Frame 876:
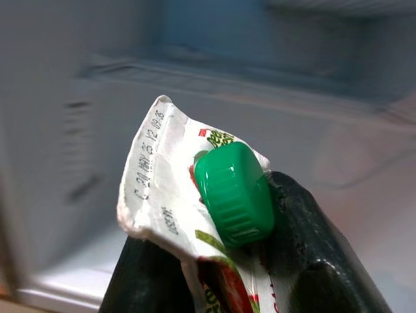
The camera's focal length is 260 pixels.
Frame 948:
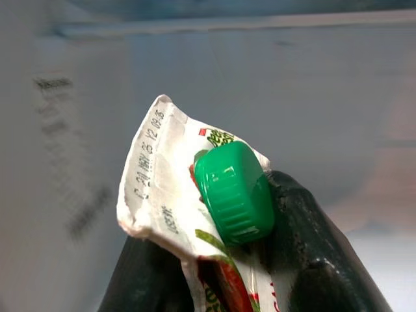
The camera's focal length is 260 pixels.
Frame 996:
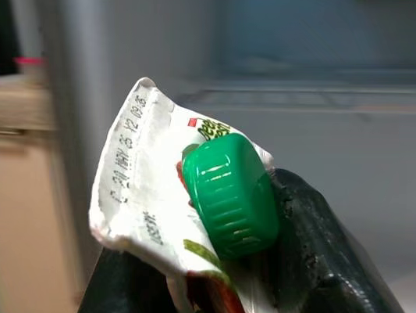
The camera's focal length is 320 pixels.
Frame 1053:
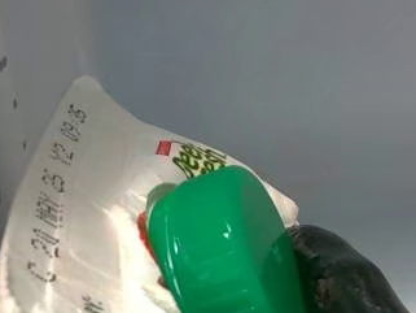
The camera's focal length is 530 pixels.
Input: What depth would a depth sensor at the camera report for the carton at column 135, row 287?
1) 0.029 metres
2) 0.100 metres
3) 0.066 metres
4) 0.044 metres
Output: 3) 0.066 metres
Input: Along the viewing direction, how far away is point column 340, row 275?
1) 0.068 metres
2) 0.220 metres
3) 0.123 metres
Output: 1) 0.068 metres
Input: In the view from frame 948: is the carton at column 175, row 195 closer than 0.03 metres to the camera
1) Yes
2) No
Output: 2) No
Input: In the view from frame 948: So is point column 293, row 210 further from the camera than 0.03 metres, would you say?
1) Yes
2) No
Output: 1) Yes
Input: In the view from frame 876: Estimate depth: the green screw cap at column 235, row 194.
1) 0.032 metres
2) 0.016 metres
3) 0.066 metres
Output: 3) 0.066 metres
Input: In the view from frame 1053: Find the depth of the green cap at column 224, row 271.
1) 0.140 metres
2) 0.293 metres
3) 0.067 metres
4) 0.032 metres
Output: 3) 0.067 metres
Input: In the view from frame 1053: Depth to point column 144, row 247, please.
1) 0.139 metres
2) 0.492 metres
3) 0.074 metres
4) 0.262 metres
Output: 3) 0.074 metres
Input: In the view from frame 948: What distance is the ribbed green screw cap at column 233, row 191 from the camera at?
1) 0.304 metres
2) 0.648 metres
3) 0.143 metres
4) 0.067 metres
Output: 4) 0.067 metres
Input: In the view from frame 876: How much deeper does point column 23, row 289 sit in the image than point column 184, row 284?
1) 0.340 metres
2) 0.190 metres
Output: 2) 0.190 metres
